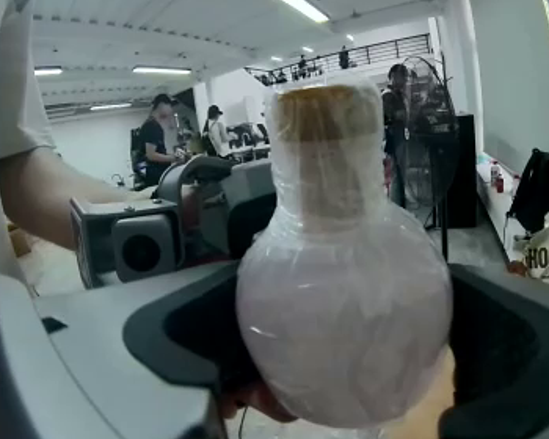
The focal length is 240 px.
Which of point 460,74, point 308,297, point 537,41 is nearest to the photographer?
point 308,297

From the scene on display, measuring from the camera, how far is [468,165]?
1.61 meters

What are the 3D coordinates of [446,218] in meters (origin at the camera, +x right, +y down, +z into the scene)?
(1.013, 0.048, 1.210)

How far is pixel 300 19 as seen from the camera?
10.164ft

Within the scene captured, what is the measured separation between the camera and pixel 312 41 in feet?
12.52

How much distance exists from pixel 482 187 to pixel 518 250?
4.734 ft

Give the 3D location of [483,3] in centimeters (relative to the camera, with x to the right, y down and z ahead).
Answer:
(182.3, -193.0, 100.9)

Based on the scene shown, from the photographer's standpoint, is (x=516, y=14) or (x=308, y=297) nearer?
(x=308, y=297)

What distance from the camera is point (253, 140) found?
5734mm

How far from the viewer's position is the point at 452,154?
1.00 m

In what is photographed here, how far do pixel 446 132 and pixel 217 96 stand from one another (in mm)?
5577

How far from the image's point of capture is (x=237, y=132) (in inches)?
222.39

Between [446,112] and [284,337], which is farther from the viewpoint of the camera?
[446,112]

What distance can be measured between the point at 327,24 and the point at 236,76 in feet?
8.50

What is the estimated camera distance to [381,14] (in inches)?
107.49

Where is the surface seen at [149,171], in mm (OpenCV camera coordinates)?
(-1359, -448, 2577)

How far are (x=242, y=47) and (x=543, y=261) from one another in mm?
5534

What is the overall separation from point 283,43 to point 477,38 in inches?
146.26

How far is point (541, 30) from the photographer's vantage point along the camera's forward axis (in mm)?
464

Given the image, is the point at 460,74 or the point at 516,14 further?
the point at 460,74

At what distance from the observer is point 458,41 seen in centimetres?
171.8

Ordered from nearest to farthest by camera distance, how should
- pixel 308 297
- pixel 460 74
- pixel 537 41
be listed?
pixel 308 297
pixel 537 41
pixel 460 74

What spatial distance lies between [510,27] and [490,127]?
1.31m
